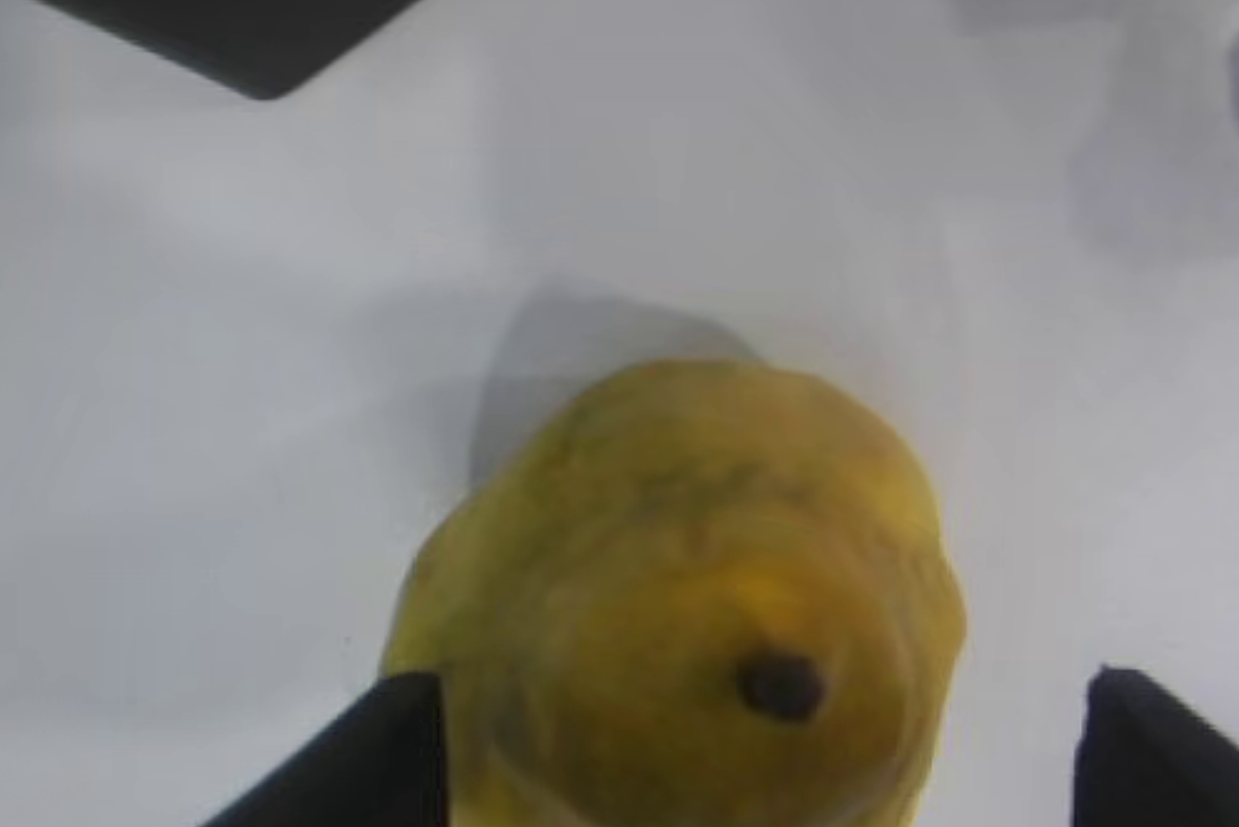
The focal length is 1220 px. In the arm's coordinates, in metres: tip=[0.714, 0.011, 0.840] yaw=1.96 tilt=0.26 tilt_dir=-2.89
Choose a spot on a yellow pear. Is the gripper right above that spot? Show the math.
Yellow pear: at (690, 620)
Where the gripper would land: (761, 760)
Error right in the picture ≈ -0.007 m
Error up in the picture ≈ 0.019 m
Picture right, in the arm's axes = (cos(yaw), sin(yaw)) = (cos(1.96), sin(1.96)) = (-0.379, 0.925)
Picture up, in the arm's axes = (-sin(yaw), cos(yaw)) = (-0.925, -0.379)
Move = error right · picture right + error up · picture up = -0.007 · (-0.379, 0.925) + 0.019 · (-0.925, -0.379) = (-0.015, -0.014) m
Target = tip + move = (0.714, 0.011) + (-0.015, -0.014) = (0.699, -0.003) m
Distance to move = √((-0.015)² + (-0.014)²) = 0.021 m
Lined up (within 0.02 m)? 0.021 ≥ 0.02, so no
